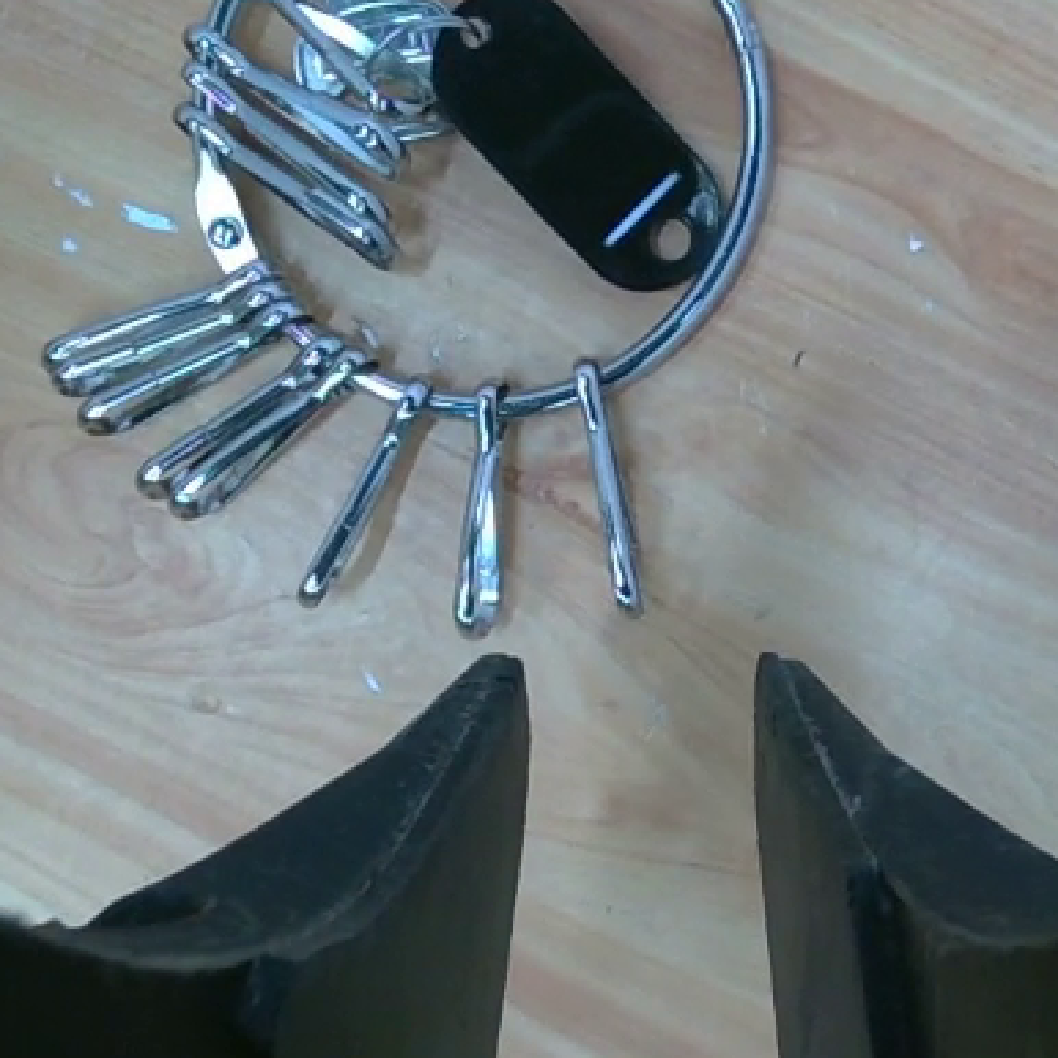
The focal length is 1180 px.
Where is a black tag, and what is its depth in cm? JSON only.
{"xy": [535, 97], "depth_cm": 16.5}
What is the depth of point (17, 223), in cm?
18.0
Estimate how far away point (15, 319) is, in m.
0.18
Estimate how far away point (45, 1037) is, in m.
0.04
